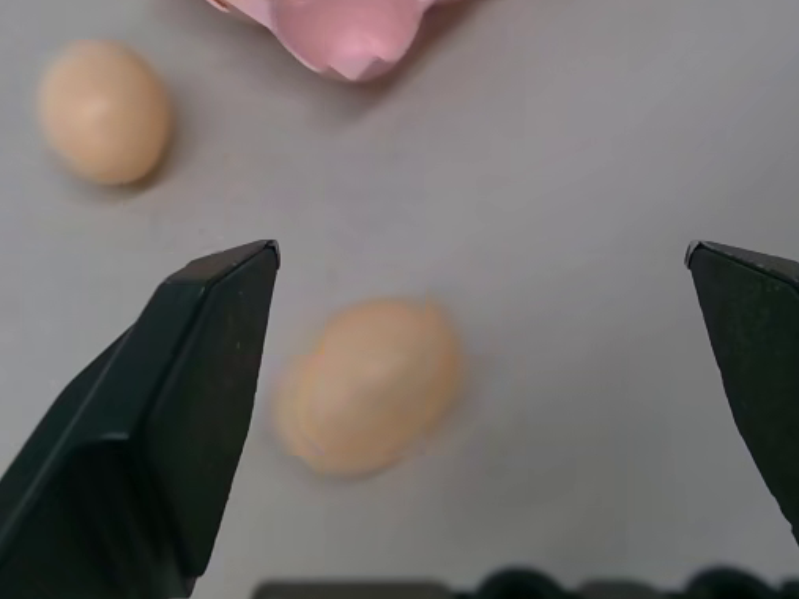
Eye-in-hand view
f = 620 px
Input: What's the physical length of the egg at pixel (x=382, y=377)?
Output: 4.8 cm
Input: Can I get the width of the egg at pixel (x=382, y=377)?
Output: 3.3 cm
